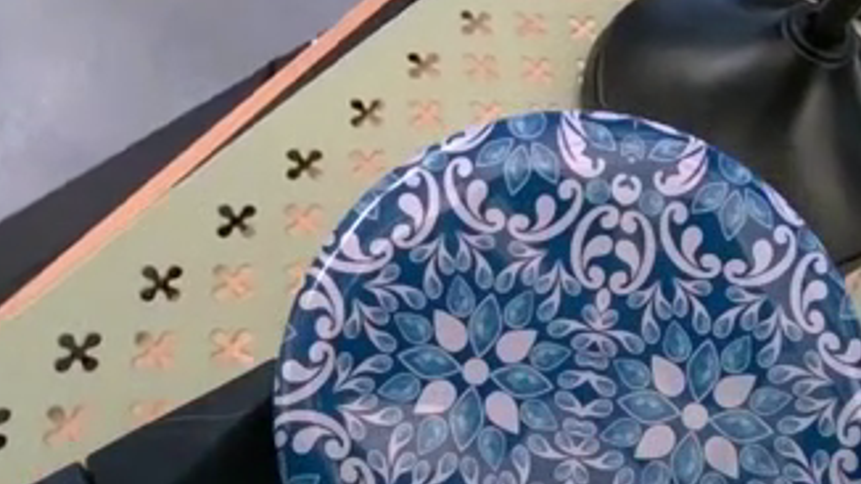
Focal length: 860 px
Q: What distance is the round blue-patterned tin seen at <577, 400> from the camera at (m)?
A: roughly 0.083 m
